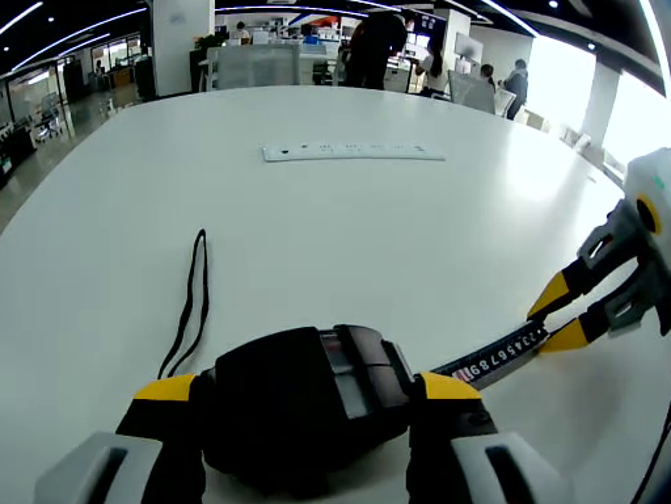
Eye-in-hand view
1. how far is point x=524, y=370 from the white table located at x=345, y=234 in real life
About 19.6 cm, straight-line.
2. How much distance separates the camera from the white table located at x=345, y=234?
The depth is 25.1 cm.
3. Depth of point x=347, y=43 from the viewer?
Its depth is about 236.9 cm.
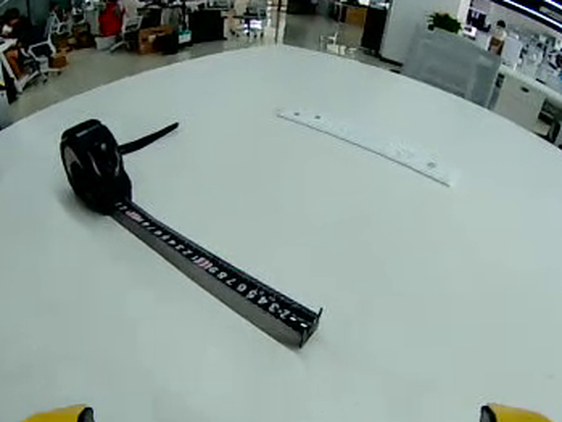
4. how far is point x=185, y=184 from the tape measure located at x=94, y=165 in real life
About 10.8 cm, straight-line.
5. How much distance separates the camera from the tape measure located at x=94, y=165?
The depth is 29.7 cm.
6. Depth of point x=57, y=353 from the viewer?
Its depth is about 19.4 cm.
